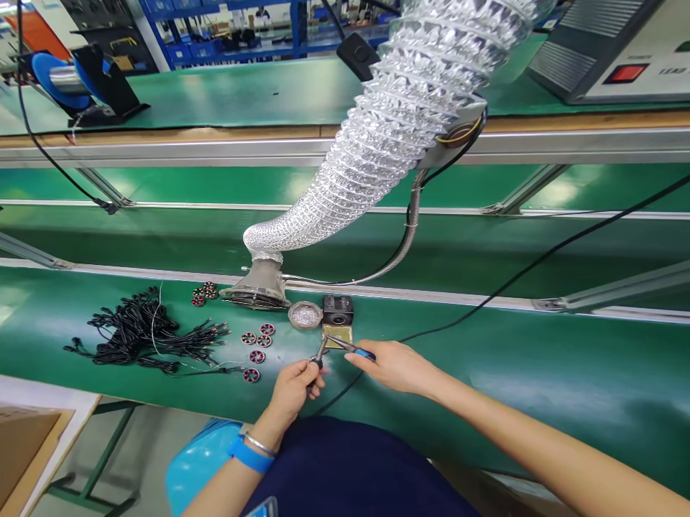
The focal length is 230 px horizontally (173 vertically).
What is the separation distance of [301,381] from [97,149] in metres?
0.549

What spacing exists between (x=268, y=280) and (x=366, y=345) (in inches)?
11.41

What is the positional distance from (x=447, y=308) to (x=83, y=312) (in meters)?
1.068

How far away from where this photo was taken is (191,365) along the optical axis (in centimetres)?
47.0

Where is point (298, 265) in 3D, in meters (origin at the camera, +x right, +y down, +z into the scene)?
(-0.231, 0.043, 1.112)

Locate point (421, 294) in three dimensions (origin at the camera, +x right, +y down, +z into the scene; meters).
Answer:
(0.191, 0.127, 0.688)

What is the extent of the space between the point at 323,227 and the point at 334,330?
392mm

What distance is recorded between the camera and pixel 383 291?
26.60 inches

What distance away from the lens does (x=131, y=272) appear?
2.064 ft

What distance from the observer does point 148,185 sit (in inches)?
35.06

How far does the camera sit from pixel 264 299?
0.477 meters

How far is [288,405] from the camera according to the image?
0.324m

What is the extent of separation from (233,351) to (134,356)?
26.0 centimetres

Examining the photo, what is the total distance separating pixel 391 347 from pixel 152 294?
658mm

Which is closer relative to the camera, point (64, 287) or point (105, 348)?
point (105, 348)

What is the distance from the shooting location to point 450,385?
1.025 ft

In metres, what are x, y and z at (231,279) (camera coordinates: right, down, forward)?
(-0.352, 0.088, 0.651)

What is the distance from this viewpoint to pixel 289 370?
37.5 cm

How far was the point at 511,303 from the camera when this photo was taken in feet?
2.480
